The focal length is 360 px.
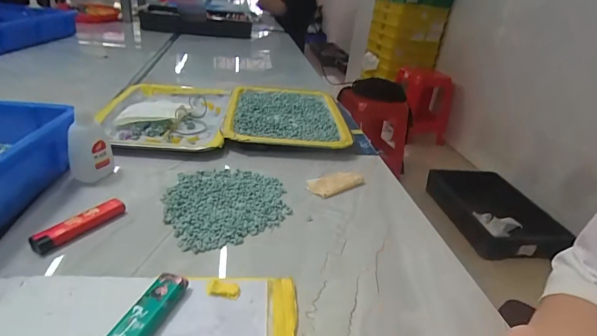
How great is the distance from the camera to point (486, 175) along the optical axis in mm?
2207

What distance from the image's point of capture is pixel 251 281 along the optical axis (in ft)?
0.934

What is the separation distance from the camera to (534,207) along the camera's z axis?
1903mm

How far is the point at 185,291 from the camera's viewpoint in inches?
10.50

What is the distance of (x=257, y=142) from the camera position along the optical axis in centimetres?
49.7

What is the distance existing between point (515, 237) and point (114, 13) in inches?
80.98

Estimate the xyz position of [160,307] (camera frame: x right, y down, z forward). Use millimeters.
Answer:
(-93, 94, 243)

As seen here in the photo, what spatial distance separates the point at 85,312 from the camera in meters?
0.248

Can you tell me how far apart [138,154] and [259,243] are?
0.735ft

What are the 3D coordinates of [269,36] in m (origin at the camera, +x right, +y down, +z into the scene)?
(-0.178, -0.800, 2.208)

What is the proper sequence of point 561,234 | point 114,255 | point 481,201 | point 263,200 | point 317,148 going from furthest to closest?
point 481,201 > point 561,234 > point 317,148 > point 263,200 > point 114,255

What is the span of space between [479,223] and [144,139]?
1.843 meters

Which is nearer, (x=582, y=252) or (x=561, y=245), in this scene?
(x=582, y=252)

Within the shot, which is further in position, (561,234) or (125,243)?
(561,234)

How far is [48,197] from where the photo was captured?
36.8 centimetres

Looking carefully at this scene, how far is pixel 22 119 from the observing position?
0.408 m

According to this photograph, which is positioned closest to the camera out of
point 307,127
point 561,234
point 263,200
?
point 263,200

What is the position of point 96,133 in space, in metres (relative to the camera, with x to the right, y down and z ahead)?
(-0.220, -0.037, 0.394)

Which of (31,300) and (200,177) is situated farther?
(200,177)

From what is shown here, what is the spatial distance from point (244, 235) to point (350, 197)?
0.144 metres

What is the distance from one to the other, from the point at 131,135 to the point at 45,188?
152 mm

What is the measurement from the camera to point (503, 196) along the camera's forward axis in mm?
2039

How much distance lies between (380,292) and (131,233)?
0.746 ft
